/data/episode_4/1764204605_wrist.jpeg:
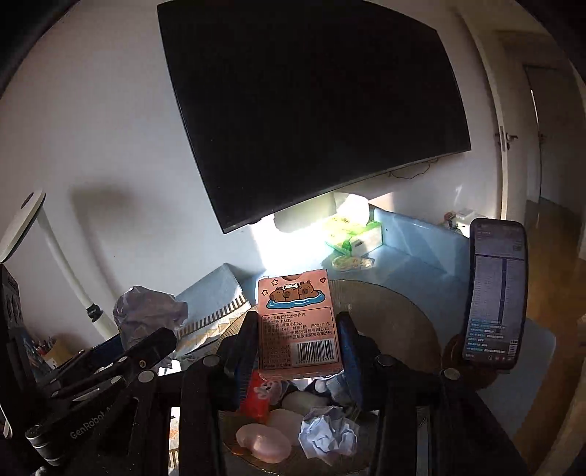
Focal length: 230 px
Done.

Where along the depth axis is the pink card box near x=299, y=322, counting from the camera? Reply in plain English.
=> The depth is 11.2 centimetres.
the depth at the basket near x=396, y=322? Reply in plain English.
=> The camera is 24.8 centimetres from the basket near x=396, y=322.
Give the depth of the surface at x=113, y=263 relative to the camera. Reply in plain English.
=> Somewhere near 39.0 centimetres.
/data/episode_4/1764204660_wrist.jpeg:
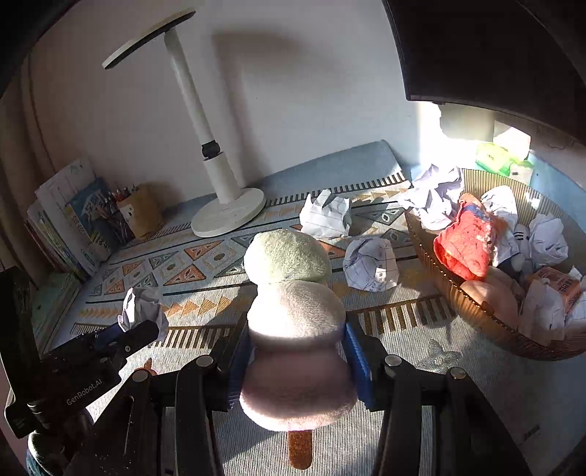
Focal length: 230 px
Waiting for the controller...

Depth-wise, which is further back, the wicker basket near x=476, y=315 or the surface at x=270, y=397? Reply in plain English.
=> The wicker basket near x=476, y=315 is the farther one.
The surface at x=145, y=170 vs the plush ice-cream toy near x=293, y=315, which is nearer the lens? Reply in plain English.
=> The closer one is the plush ice-cream toy near x=293, y=315.
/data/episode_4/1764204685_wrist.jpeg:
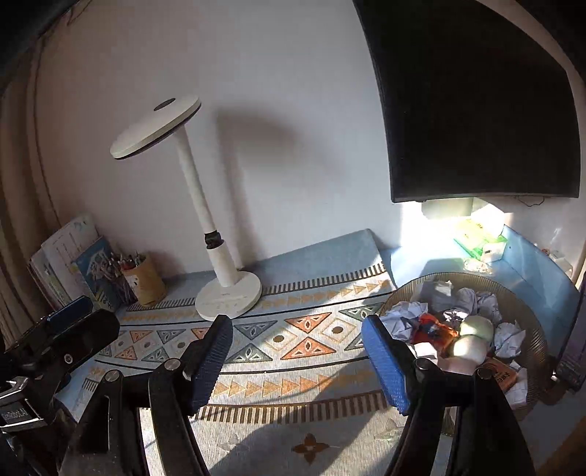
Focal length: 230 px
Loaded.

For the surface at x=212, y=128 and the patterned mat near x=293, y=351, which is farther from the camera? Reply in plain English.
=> The more distant is the surface at x=212, y=128.
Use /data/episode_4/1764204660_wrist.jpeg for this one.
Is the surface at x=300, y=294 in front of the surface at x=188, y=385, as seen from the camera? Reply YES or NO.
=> NO.
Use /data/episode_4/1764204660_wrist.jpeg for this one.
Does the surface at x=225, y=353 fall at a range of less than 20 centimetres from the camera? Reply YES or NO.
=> YES.
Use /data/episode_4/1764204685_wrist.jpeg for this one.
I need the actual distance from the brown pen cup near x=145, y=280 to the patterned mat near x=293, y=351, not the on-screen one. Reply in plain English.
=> That's roughly 40.8 centimetres.
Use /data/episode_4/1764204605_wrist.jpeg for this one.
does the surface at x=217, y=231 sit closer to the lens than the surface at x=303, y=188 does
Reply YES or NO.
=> NO.
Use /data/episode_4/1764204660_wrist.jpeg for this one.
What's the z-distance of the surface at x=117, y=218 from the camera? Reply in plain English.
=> About 46.2 centimetres from the camera.
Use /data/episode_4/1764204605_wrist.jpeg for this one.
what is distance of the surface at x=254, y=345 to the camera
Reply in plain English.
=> 10.2 centimetres.
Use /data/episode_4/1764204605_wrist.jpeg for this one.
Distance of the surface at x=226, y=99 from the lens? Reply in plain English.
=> The camera is 29.6 centimetres from the surface at x=226, y=99.
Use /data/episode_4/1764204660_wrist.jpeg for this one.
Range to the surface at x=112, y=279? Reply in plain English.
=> That's 37.6 centimetres.
